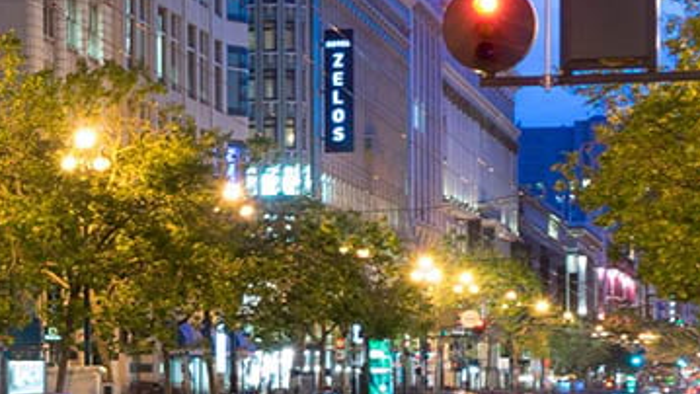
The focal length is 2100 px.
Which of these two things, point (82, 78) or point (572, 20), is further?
point (82, 78)

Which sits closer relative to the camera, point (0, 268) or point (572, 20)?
point (572, 20)

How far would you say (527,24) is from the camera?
17.7 meters

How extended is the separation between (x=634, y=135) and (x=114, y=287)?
78.9ft

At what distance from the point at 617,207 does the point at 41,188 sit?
716 inches

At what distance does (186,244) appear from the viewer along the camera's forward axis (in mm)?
59973

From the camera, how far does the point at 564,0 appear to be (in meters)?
19.1

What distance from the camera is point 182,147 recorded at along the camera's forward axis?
59.2 metres

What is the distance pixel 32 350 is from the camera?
58.2m

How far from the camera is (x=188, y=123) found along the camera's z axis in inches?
2552

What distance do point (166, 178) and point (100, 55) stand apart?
67.8 ft

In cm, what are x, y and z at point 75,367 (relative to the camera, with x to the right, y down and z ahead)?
(-799, 497, 6099)

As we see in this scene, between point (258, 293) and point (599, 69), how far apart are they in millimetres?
60284

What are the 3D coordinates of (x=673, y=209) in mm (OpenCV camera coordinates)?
(5932, 224, 39226)

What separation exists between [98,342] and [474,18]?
159 ft

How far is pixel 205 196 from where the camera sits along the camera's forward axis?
201 ft

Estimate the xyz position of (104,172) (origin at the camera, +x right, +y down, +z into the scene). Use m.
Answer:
(-6.79, -0.67, 57.92)

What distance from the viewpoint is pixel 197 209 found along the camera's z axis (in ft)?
201

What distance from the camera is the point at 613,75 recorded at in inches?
736

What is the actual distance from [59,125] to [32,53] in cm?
1503
